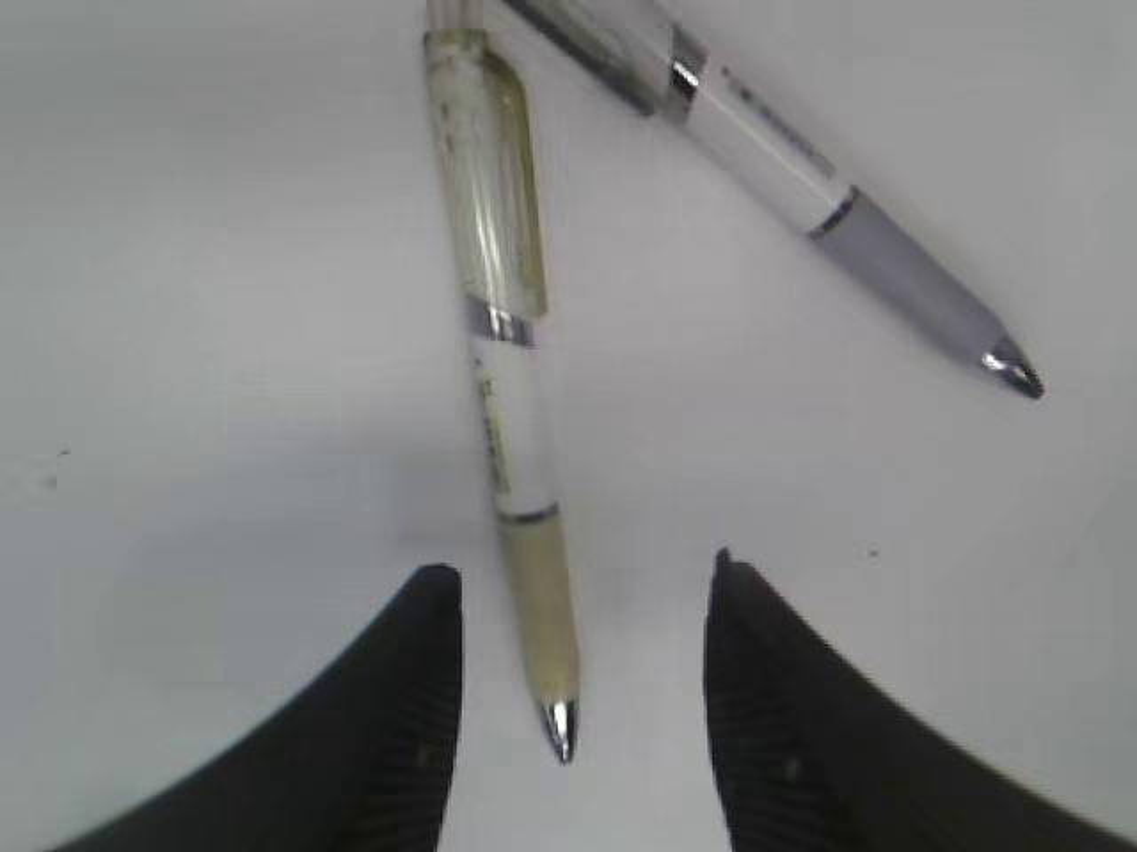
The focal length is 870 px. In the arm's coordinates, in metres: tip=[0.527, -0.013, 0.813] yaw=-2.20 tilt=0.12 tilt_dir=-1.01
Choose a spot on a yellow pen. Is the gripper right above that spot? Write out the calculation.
Yellow pen: pixel (507, 400)
Spot straight below the gripper: (570, 493)
Offset right in the image ≈ -0.012 m
Offset up in the image ≈ 0.021 m
Image right, in the arm's axes = (cos(yaw), sin(yaw)) = (cos(-2.20), sin(-2.20)) = (-0.589, -0.808)
Image up, in the arm's axes = (-sin(yaw), cos(yaw)) = (0.808, -0.589)
Move = offset right × image right + offset up × image up = -0.012 × (-0.589, -0.808) + 0.021 × (0.808, -0.589) = (0.024, -0.003) m
Target = tip + move = (0.527, -0.013) + (0.024, -0.003) = (0.551, -0.016) m
Distance to move = √(0.024² + (-0.003)²) = 0.024 m
Lined up (within 0.02 m)? 0.024 ≥ 0.02, so no
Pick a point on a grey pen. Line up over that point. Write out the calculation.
Grey pen: pixel (800, 178)
Spot straight below the gripper: (570, 493)
Offset right in the image ≈ 0.039 m
Offset up in the image ≈ 0.060 m
Image right, in the arm's axes = (cos(yaw), sin(yaw)) = (cos(-2.20), sin(-2.20)) = (-0.589, -0.808)
Image up, in the arm's axes = (-sin(yaw), cos(yaw)) = (0.808, -0.589)
Move = offset right × image right + offset up × image up = 0.039 × (-0.589, -0.808) + 0.060 × (0.808, -0.589) = (0.026, -0.067) m
Target = tip + move = (0.527, -0.013) + (0.026, -0.067) = (0.553, -0.080) m
Distance to move = √(0.026² + (-0.067)²) = 0.072 m
Lined up to begin with (within 0.02 m)? 0.072 ≥ 0.02, so no
